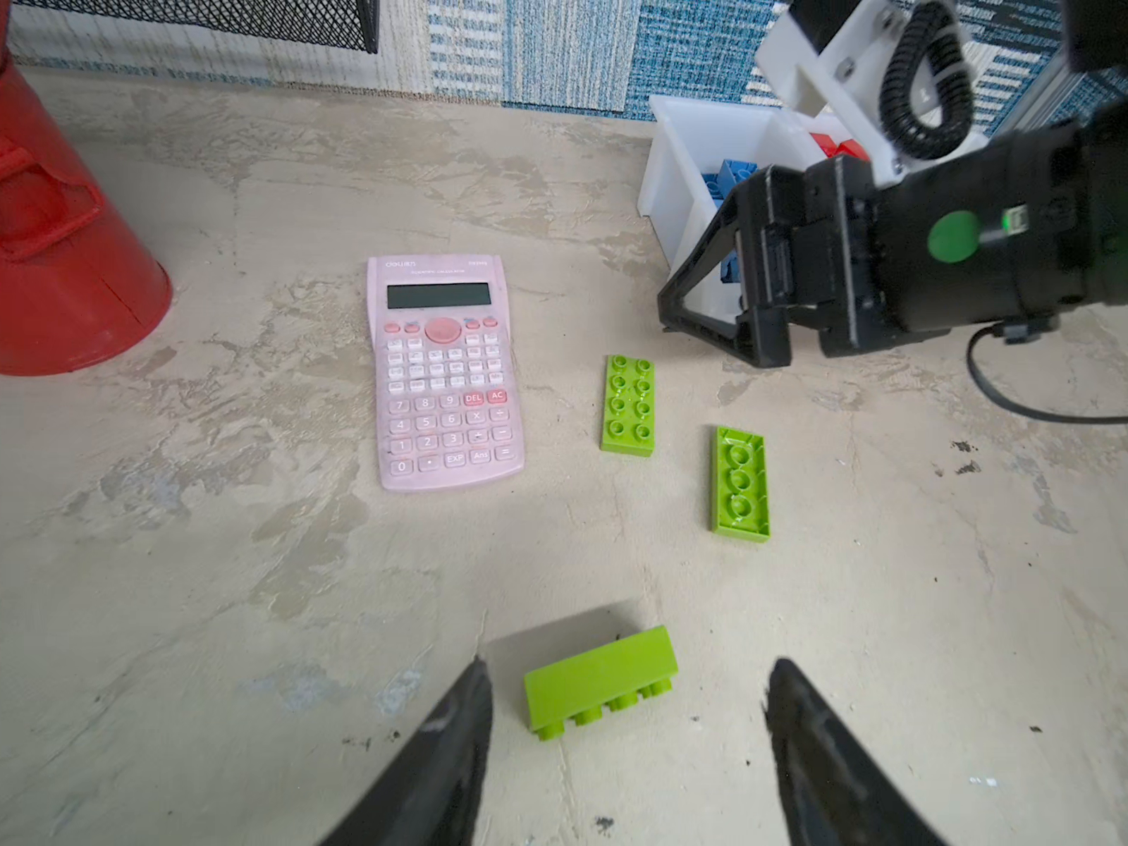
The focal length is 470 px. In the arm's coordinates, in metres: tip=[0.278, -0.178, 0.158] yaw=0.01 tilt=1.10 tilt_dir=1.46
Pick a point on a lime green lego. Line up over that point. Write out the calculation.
Lime green lego: at (624, 671)
Going straight down, the gripper lands at: (560, 728)
Offset right in the picture ≈ 0.025 m
Offset up in the picture ≈ 0.019 m
Picture right, in the arm's axes = (cos(yaw), sin(yaw)) = (cos(0.01), sin(0.01)) = (1.000, 0.010)
Picture up, in the arm's axes = (-sin(yaw), cos(yaw)) = (-0.010, 1.000)
Move = offset right · picture right + offset up · picture up = 0.025 · (1.000, 0.010) + 0.019 · (-0.010, 1.000) = (0.025, 0.019) m
Goal = tip + move = (0.278, -0.178) + (0.025, 0.019) = (0.303, -0.159) m
Length of the move = √(0.025² + 0.019²) = 0.031 m
Lined up before moving (within 0.02 m)? 0.031 ≥ 0.02, so no
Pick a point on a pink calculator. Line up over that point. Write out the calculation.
Pink calculator: at (446, 395)
Going straight down, the gripper lands at: (560, 728)
Offset right in the picture ≈ -0.074 m
Offset up in the picture ≈ 0.149 m
Picture right, in the arm's axes = (cos(yaw), sin(yaw)) = (cos(0.01), sin(0.01)) = (1.000, 0.010)
Picture up, in the arm's axes = (-sin(yaw), cos(yaw)) = (-0.010, 1.000)
Move = offset right · picture right + offset up · picture up = -0.074 · (1.000, 0.010) + 0.149 · (-0.010, 1.000) = (-0.075, 0.148) m
Goal = tip + move = (0.278, -0.178) + (-0.075, 0.148) = (0.203, -0.030) m
Length of the move = √((-0.075)² + 0.148²) = 0.166 m
Lined up before moving (within 0.02 m)? 0.166 ≥ 0.02, so no
